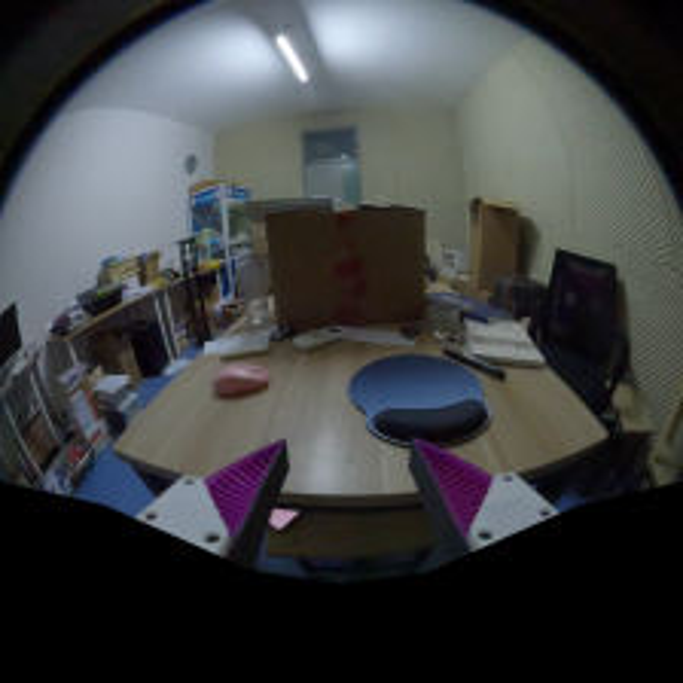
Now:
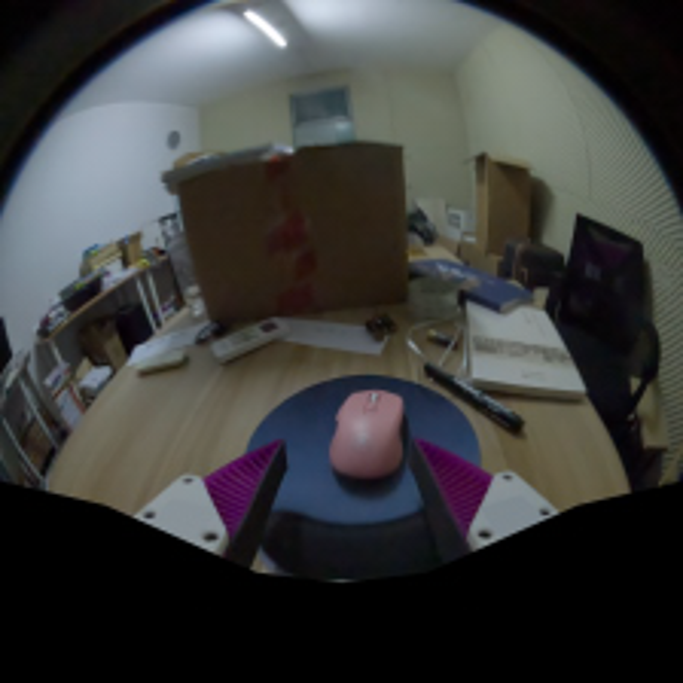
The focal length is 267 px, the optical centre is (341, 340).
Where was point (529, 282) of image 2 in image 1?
[516, 313]
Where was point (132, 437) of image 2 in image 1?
[241, 395]
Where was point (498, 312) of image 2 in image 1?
[486, 323]
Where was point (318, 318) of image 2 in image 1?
[365, 327]
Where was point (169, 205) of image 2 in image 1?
[185, 230]
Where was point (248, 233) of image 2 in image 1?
[320, 263]
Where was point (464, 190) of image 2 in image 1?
[459, 230]
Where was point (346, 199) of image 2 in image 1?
[388, 246]
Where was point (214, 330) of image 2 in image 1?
[286, 332]
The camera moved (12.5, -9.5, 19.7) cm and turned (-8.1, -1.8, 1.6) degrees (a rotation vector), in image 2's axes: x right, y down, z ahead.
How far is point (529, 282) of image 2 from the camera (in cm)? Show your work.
Match in image 1: (516, 313)
Lens distortion: too large to triangulate
Estimated depth ≈ 134.5 cm
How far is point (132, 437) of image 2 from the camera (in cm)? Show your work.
Match in image 1: (241, 395)
Lens distortion: too large to triangulate
Estimated depth ≈ 25.7 cm
